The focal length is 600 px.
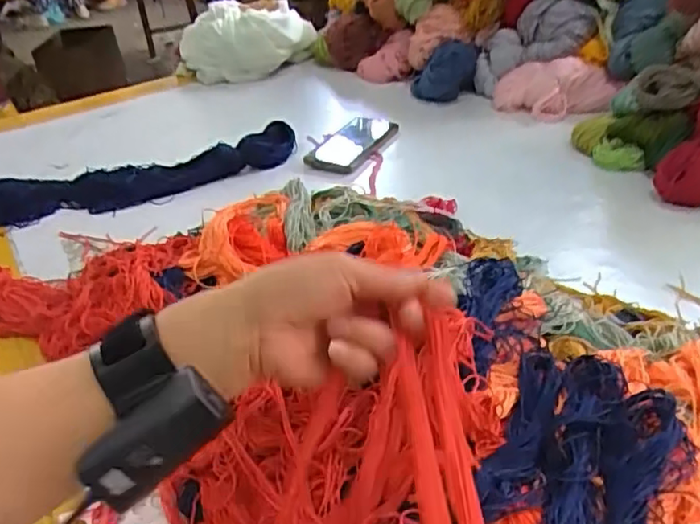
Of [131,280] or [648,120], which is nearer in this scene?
[131,280]

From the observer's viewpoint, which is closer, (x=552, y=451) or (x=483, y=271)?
(x=552, y=451)

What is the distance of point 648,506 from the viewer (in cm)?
33.4

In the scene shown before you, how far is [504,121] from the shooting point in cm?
92.8

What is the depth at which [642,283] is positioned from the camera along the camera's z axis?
1.942 ft

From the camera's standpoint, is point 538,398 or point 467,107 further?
point 467,107

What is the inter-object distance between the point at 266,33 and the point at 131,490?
101.7 cm

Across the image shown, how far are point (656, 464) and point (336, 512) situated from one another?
19.1cm

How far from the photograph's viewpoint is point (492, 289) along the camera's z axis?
18.31 inches

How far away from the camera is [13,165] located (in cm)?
111.2

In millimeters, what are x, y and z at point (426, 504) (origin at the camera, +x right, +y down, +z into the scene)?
(43, 136, 325)

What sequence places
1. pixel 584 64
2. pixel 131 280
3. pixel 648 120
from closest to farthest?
pixel 131 280
pixel 648 120
pixel 584 64

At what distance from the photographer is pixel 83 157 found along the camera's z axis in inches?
45.97

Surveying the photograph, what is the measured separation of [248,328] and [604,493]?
0.752 feet

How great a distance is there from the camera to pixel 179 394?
10.21 inches

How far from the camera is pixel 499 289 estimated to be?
1.520ft

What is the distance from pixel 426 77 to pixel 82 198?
1.809 feet

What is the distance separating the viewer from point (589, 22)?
92.7 centimetres

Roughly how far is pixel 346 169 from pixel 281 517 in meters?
0.570

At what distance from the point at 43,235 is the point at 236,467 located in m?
0.542

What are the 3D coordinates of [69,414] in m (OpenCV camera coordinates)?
(-0.138, 0.075, 0.285)

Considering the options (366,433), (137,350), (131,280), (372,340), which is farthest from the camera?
(131,280)

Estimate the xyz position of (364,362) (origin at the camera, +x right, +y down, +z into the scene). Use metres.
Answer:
(0.007, 0.055, 0.323)
